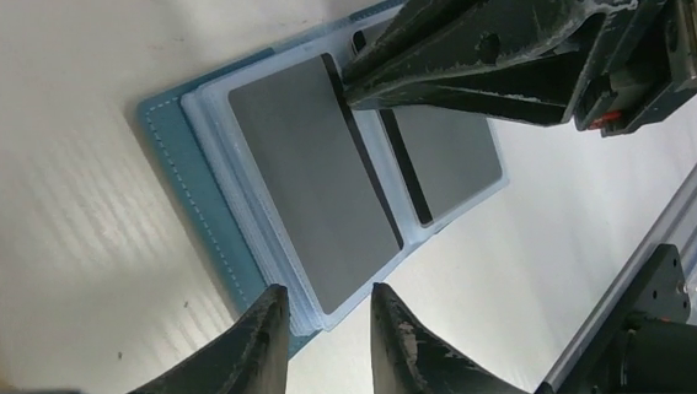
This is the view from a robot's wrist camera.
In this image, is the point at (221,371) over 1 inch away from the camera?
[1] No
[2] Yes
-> 2
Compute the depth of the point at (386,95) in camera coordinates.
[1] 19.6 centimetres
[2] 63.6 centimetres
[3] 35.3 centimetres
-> 1
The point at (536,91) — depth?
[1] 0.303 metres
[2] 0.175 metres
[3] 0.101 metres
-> 2
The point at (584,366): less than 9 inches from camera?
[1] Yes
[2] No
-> 2
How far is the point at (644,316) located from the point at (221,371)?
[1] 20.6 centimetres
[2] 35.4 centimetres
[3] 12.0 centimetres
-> 2
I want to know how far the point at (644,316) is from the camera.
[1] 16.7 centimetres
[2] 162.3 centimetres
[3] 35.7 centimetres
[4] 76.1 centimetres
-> 3
